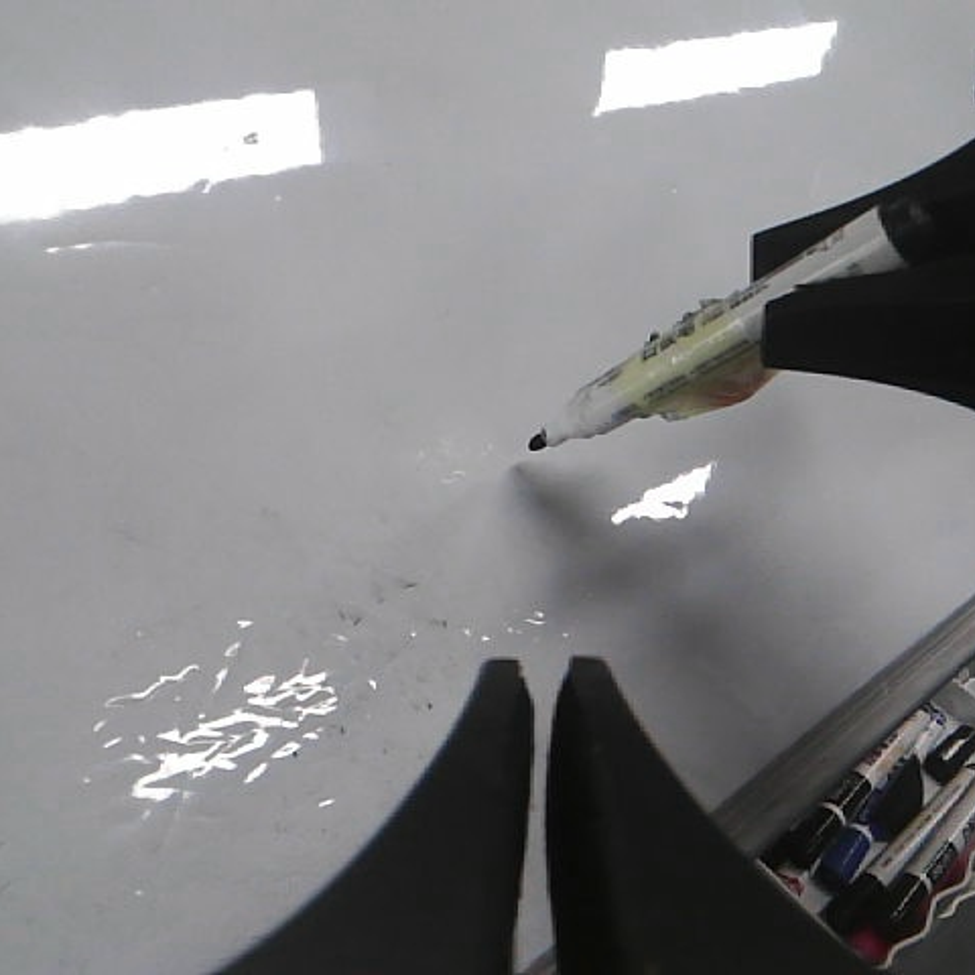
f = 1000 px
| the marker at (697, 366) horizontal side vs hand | Right. |
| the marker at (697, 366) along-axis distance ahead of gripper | 150 millimetres. |
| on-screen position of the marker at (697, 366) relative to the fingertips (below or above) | Above. |
